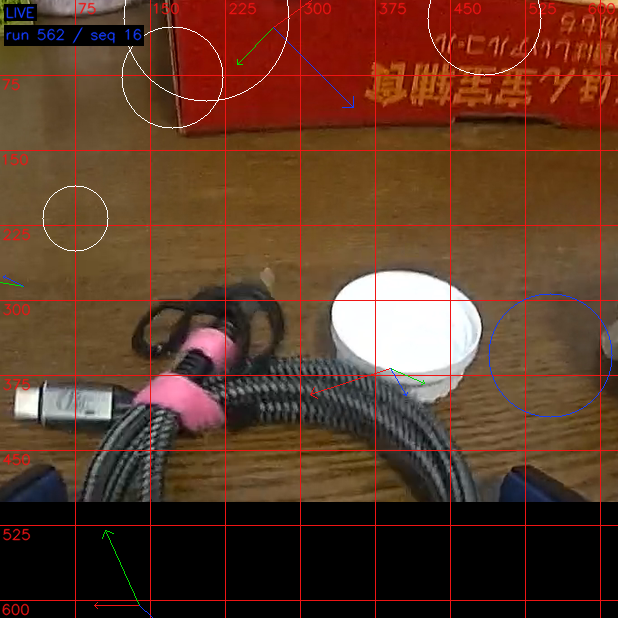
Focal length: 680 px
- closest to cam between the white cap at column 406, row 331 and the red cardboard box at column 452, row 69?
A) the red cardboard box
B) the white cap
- B
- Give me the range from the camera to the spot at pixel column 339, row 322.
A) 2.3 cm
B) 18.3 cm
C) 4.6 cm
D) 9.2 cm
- B
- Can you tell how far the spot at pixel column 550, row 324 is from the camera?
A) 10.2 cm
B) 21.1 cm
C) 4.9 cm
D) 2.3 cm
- B
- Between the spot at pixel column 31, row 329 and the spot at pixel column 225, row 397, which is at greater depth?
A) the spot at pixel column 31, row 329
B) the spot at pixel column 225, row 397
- A
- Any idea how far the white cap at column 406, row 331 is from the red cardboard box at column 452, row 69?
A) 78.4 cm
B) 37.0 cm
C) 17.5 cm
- C
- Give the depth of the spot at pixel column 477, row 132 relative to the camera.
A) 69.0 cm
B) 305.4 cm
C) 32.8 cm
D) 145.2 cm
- C
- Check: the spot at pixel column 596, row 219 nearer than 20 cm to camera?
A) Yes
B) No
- B
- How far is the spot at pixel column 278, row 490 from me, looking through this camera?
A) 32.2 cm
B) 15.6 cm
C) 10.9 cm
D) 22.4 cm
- B
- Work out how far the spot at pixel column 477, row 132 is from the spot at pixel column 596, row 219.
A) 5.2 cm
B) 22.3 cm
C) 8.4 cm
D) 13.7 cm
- C
